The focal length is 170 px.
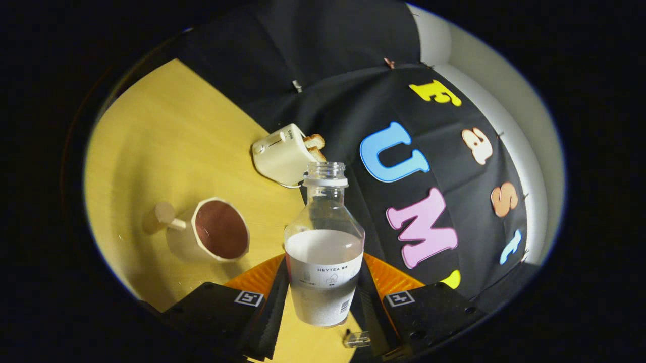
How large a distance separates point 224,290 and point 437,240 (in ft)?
2.637

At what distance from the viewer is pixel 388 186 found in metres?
0.715

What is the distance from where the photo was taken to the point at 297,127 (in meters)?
0.483

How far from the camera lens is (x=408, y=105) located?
78.6 cm

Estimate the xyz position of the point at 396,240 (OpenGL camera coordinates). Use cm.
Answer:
(30.3, -26.5, -64.8)

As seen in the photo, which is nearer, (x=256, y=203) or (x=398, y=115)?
(x=256, y=203)

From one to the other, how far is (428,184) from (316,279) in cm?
75.1

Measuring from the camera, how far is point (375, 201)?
2.341 feet

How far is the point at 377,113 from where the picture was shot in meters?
0.816

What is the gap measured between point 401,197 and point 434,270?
451 mm

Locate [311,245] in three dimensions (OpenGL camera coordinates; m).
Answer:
(-0.010, -0.042, -0.099)

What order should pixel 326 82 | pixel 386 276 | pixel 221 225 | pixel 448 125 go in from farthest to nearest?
pixel 326 82
pixel 448 125
pixel 221 225
pixel 386 276

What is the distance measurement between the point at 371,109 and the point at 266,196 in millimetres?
795

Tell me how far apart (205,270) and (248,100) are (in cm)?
112.8

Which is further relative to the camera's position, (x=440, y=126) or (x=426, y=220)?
(x=440, y=126)

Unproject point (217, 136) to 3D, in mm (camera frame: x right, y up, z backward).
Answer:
(-291, 156, -348)

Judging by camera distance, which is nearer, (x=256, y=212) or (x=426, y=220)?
(x=256, y=212)

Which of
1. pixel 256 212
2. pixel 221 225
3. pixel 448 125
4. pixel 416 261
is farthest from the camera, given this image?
pixel 448 125

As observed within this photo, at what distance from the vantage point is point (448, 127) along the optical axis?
2.281 ft

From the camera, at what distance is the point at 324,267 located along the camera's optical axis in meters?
0.094

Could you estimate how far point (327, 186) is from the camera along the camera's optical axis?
108mm

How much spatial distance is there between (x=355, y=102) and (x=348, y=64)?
1.355ft

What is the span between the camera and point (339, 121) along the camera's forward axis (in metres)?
0.850
